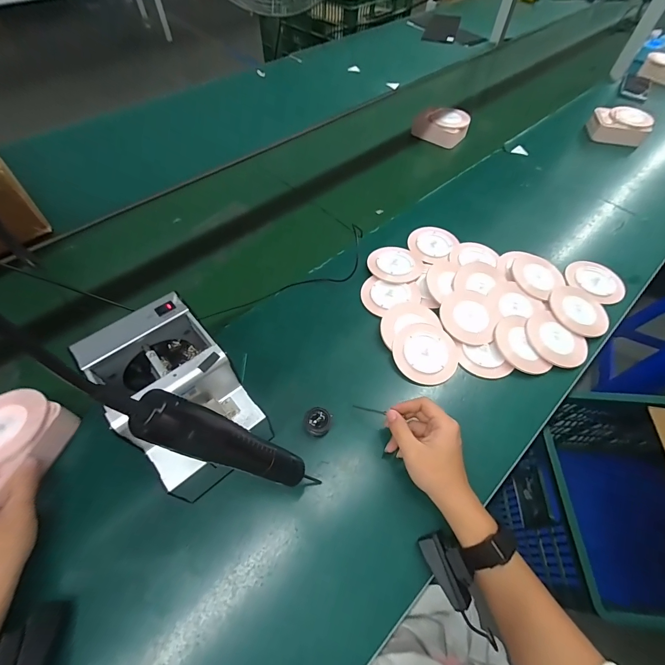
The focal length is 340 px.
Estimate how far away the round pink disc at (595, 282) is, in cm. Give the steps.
Endpoints: (568, 265), (624, 297)
Real size ≈ 11.9 cm
Apparent size = √((624 - 568)² + (297 - 265)²) = 64 px
Depth = focal length · real size / apparent size = 340 · 11.9 / 64 = 63.2 cm
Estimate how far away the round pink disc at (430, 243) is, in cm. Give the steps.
Endpoints: (407, 242), (459, 242)
Real size ≈ 10.3 cm
Apparent size = 459 - 407 = 52 px
Depth = focal length · real size / apparent size = 340 · 10.3 / 52 = 67.3 cm
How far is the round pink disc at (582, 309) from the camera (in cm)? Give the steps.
Endpoints: (552, 291), (605, 333)
Real size ≈ 11.6 cm
Apparent size = √((605 - 552)² + (333 - 291)²) = 68 px
Depth = focal length · real size / apparent size = 340 · 11.6 / 68 = 58.0 cm
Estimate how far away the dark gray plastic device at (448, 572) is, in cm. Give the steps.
Endpoints: (430, 533), (468, 609)
Real size ≈ 9.3 cm
Apparent size = √((468 - 430)² + (609 - 533)²) = 85 px
Depth = focal length · real size / apparent size = 340 · 9.3 / 85 = 37.2 cm
